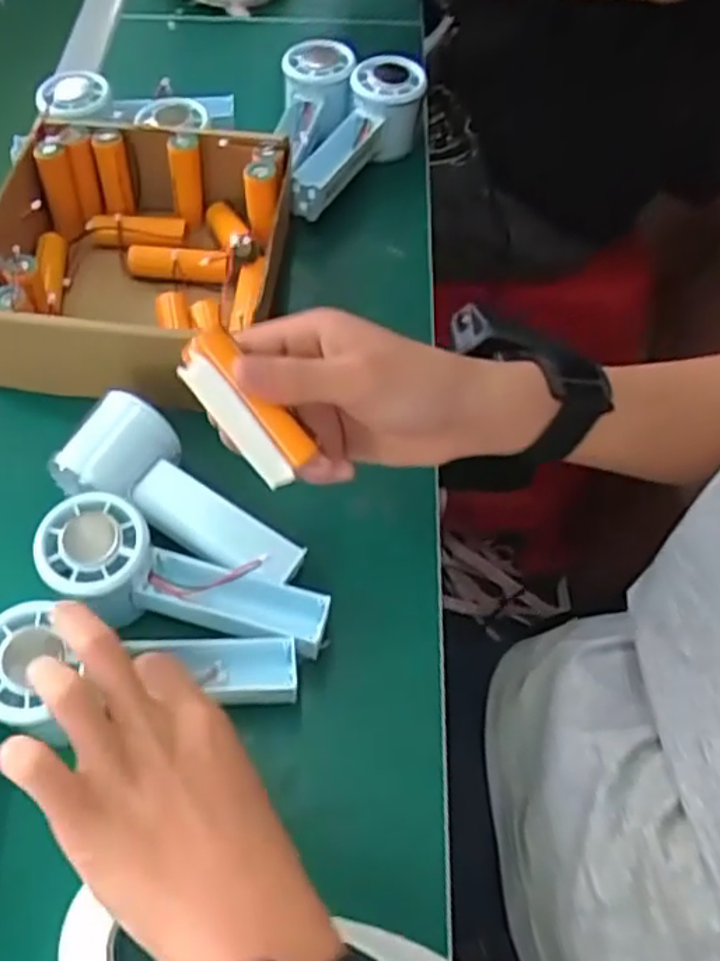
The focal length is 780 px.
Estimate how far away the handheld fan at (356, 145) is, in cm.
59.7
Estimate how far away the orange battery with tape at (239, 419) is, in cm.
33.9
